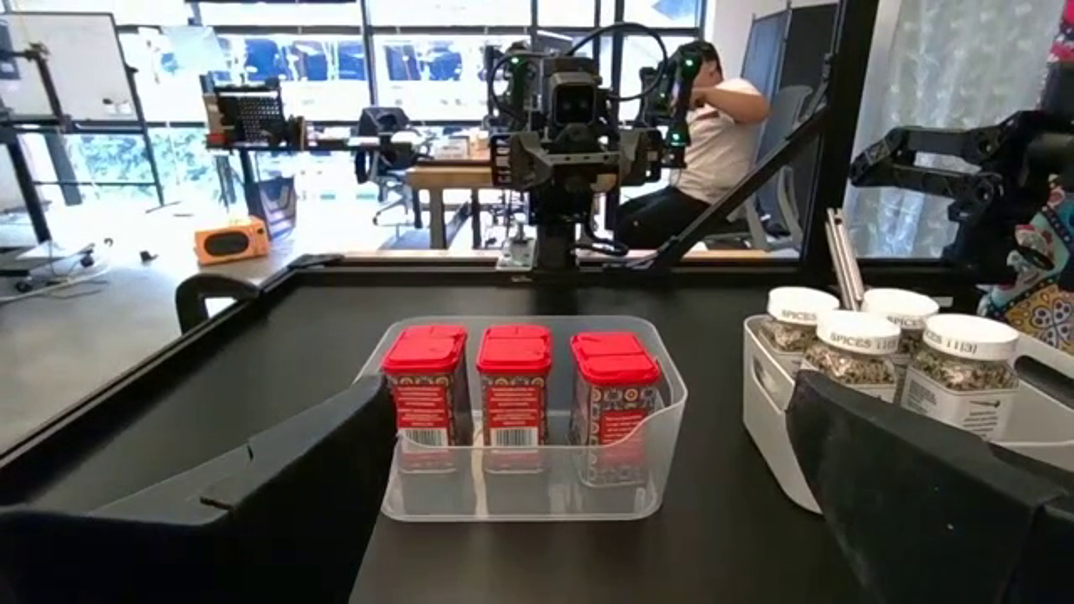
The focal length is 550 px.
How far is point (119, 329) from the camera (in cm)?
227.3
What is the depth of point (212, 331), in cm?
49.0
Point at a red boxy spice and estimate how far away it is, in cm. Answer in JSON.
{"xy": [616, 400], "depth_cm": 31.1}
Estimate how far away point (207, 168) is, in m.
3.240
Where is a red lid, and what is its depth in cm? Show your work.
Pixel: (512, 354)
Edges: (481, 352), (551, 358)
Size in the image = √((551 - 481)² + (358 - 352)²) = 70 px
Physical size ≈ 4.3 cm
Depth = focal length × physical size / size in the image = 550 × 4.3 / 70 = 33.8 cm
